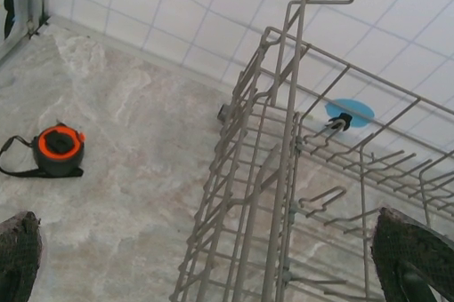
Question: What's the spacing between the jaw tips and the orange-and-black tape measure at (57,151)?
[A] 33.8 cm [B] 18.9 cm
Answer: A

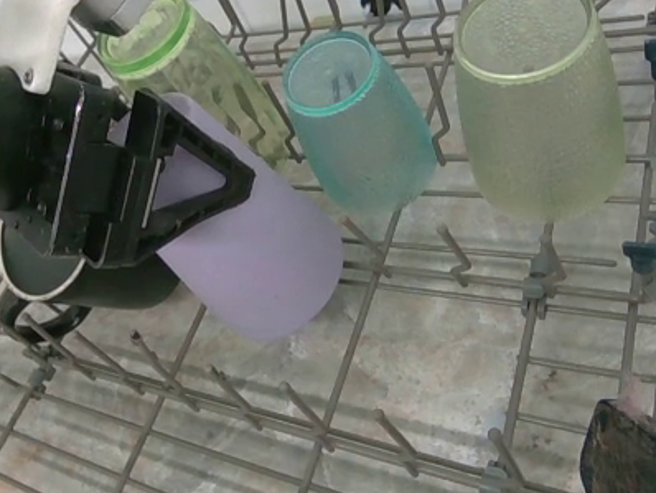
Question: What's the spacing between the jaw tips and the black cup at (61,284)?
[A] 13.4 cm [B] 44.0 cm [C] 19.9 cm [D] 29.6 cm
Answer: D

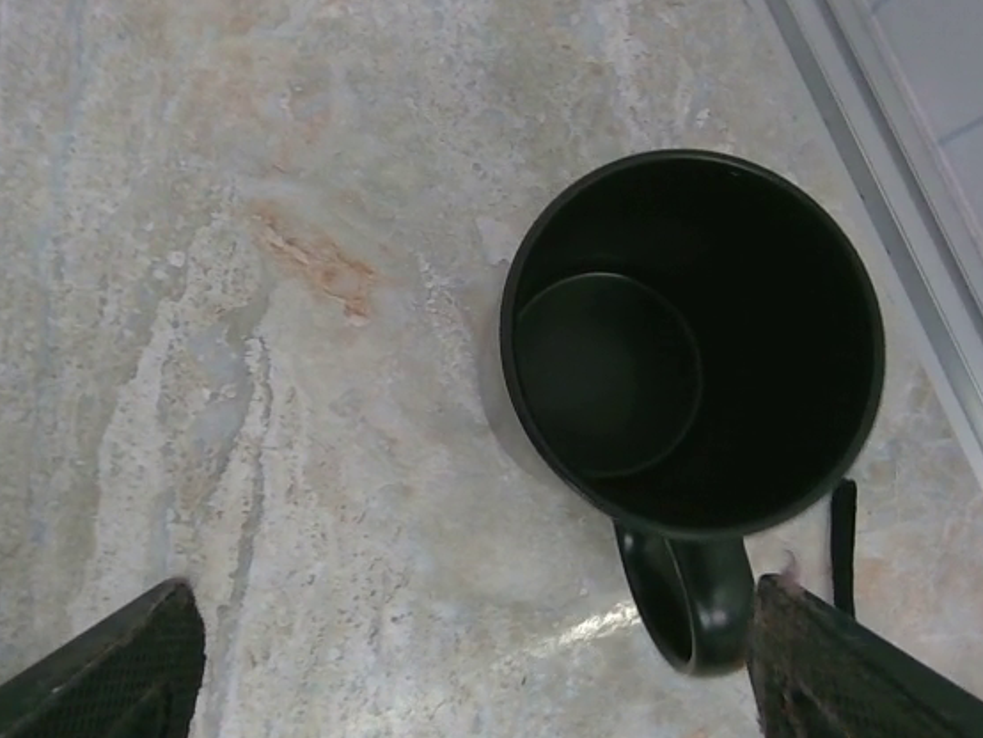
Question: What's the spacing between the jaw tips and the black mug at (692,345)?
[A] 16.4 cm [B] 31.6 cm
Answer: A

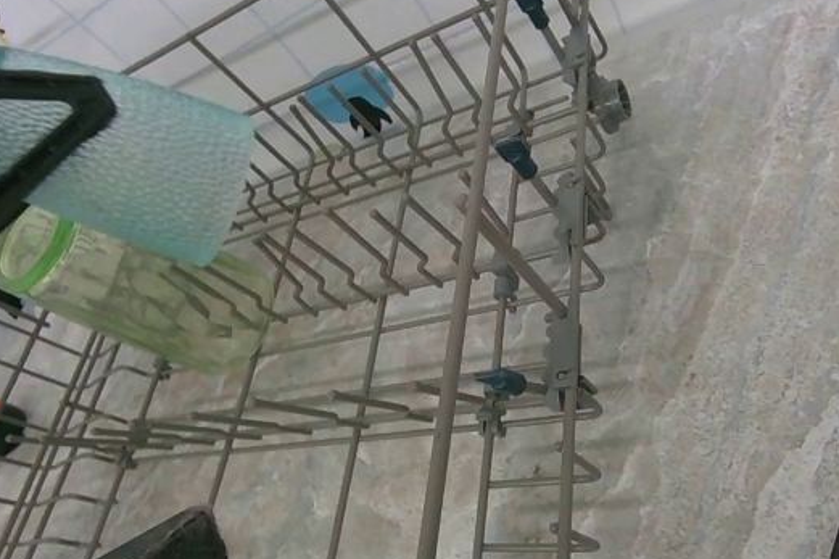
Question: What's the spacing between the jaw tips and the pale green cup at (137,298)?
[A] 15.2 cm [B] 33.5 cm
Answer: B

